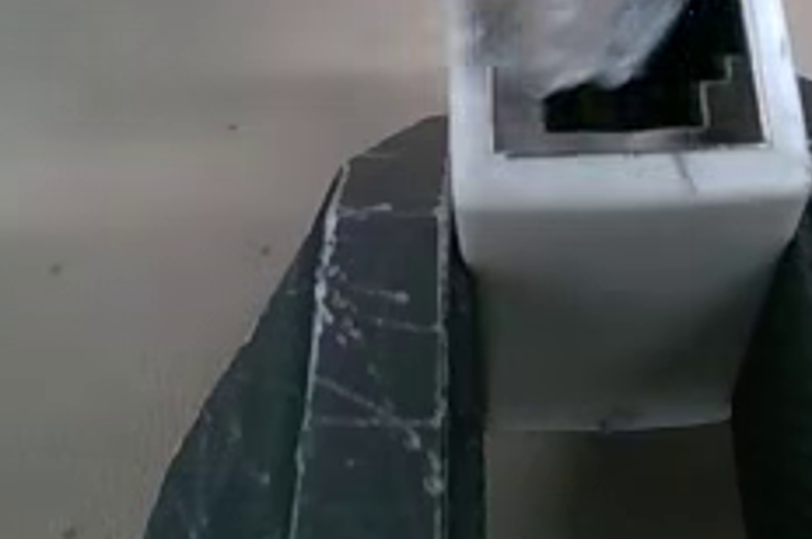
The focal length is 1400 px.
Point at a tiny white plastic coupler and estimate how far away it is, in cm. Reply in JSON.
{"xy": [621, 183], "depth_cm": 6.9}
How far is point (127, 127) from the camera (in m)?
0.101
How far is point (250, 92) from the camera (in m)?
0.102
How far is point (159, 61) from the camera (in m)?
0.104
